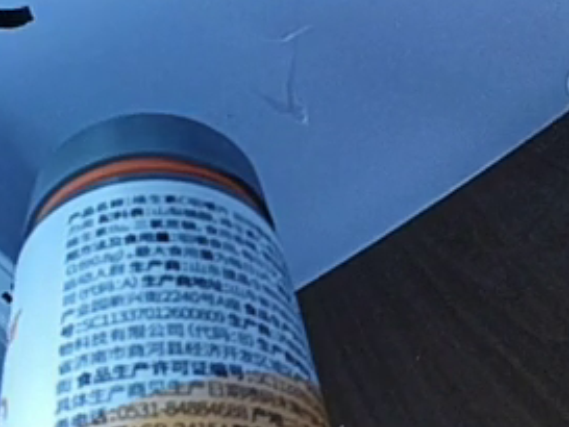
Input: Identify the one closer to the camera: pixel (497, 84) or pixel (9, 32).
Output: pixel (9, 32)
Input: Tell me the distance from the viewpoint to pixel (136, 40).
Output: 644mm
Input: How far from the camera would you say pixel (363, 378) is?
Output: 568mm
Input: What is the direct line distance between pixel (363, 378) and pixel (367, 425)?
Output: 51mm
